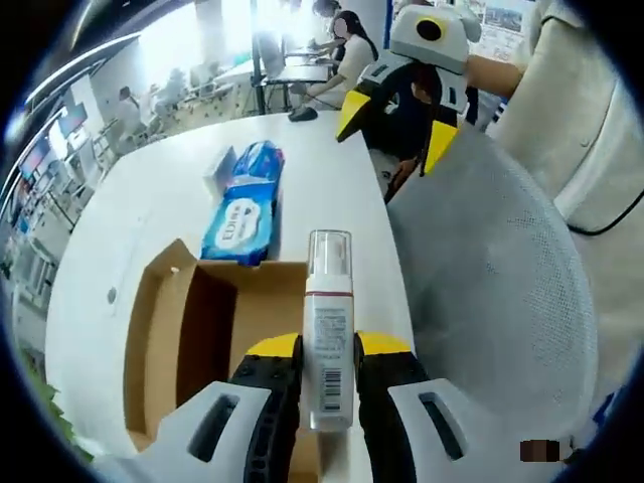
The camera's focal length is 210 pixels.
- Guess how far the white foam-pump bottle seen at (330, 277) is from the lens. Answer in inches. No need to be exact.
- 5in.
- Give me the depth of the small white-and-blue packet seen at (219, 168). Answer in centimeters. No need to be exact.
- 39cm.
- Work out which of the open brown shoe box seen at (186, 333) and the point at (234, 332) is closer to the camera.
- The open brown shoe box seen at (186, 333).
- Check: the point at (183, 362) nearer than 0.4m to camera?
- Yes.
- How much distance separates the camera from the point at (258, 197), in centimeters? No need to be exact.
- 37cm.
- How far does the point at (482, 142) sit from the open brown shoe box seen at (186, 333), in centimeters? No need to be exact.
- 46cm.
